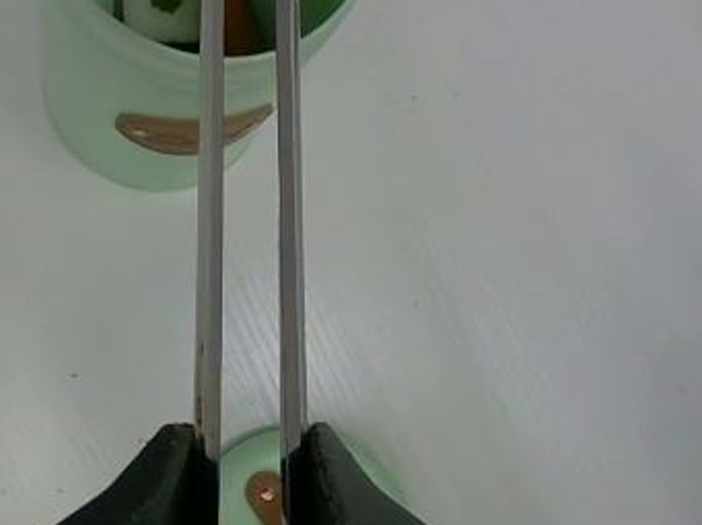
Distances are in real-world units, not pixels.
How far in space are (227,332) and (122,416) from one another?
0.207 ft

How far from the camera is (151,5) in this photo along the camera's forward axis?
13.73 inches

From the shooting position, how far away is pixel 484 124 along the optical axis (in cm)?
43.8

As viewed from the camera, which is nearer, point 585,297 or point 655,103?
point 585,297

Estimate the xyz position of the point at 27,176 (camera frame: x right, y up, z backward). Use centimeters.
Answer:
(-14.7, 4.0, -35.5)

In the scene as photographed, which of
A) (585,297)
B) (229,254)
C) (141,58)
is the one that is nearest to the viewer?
(141,58)

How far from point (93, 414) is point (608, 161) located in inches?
11.86

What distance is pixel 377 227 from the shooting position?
16.11 inches

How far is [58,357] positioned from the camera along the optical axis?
0.348 meters

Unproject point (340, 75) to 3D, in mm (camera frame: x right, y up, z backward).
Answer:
(-7, 93, -414)

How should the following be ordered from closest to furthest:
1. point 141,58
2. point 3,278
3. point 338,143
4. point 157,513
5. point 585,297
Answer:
point 157,513 < point 141,58 < point 3,278 < point 338,143 < point 585,297

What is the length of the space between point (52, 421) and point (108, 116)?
14.1 cm

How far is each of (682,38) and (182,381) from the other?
0.339 meters

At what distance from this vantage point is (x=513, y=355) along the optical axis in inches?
16.69

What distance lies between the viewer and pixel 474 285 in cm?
42.2

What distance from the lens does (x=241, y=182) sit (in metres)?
0.389

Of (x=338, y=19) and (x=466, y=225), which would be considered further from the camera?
(x=466, y=225)

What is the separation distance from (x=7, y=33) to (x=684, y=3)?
368 mm

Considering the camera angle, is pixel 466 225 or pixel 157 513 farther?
pixel 466 225

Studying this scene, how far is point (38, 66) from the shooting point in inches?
14.33

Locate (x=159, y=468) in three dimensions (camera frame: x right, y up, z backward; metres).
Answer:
(-0.029, -0.031, -0.116)

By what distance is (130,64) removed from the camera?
240 millimetres

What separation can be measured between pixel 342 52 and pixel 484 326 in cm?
15.5
